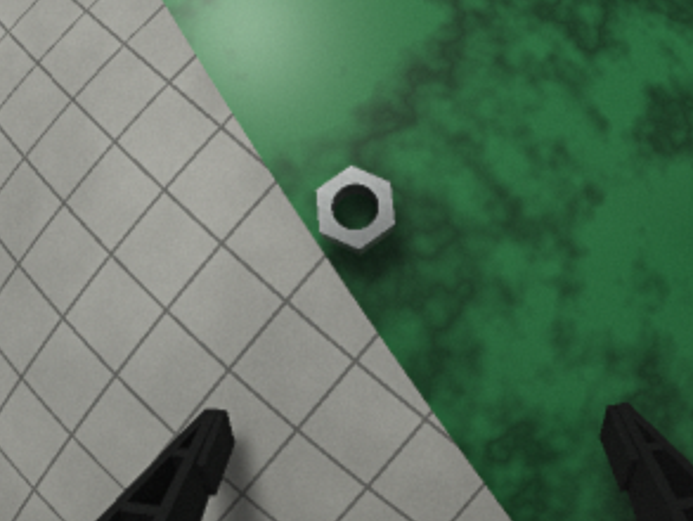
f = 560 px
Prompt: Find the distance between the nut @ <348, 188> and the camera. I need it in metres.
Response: Close to 0.147 m.

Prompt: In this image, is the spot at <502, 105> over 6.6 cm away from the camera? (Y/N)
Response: Y

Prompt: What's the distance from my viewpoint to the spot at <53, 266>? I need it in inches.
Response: Close to 6.1 in.

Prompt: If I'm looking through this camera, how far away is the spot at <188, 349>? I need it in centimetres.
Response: Around 15.0 cm.

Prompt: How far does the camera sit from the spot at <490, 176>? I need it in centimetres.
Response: Maybe 15.3 cm.

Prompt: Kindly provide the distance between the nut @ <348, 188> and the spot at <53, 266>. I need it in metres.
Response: It's about 0.094 m.

